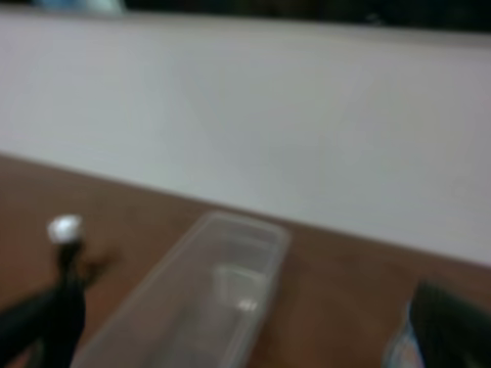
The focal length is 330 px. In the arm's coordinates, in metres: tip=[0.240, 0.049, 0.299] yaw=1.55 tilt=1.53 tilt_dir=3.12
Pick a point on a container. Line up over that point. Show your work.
Container: pixel (184, 323)
Where the gripper would land: below the image
Offset right in the image ≈ -0.083 m
Offset up in the image ≈ 0.242 m
Image right, in the arm's axes = (cos(yaw), sin(yaw)) = (cos(1.55), sin(1.55)) = (0.021, 1.000)
Image up, in the arm's axes = (-sin(yaw), cos(yaw)) = (-1.000, 0.021)
Move = offset right × image right + offset up × image up = -0.083 × (0.021, 1.000) + 0.242 × (-1.000, 0.021) = (-0.244, -0.078) m
Target = tip + move = (0.240, 0.049) + (-0.244, -0.078) = (-0.004, -0.029) m
Distance to move = √((-0.244)² + (-0.078)²) = 0.256 m
Lined up before the move (within 0.02 m)? 0.256 ≥ 0.02, so no
